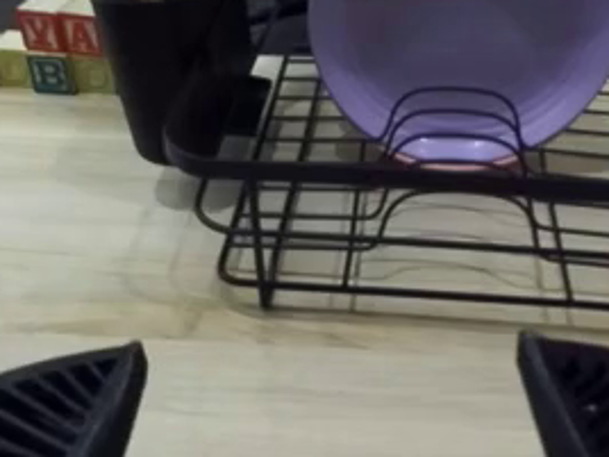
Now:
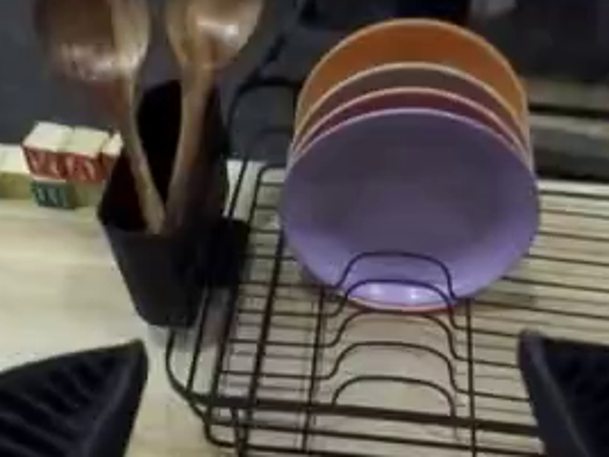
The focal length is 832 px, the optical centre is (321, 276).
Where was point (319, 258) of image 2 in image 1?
[359, 101]
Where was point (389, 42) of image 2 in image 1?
out of view
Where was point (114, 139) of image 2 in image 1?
hidden
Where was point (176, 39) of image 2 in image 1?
out of view
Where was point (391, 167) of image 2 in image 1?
out of view
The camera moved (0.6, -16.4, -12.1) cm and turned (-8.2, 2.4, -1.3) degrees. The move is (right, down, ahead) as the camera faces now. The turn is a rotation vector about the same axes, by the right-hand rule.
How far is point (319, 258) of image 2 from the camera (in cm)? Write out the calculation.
In image 1: (359, 101)
Lens distortion: small
Corrected for the turn = (359, 101) rotated by (8.2, -2.4, 1.3) degrees = (330, -27)
Shift in y = -27 - 258 = -285 px
Pixels from centre = -27 - 276 = -303 px
Depth = (focal length × move down - pixels from centre × move ahead) / shift = (832 × (-16.4) - (-303) × (-12.1)) / (-285) = (-13644.8 - 3666.3) / (-285) = -17311.1 / (-285) = 60.7 cm
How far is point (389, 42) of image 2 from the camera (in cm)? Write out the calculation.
In image 1: out of view, so can't triangulate
Depth ≈ 59.5 cm
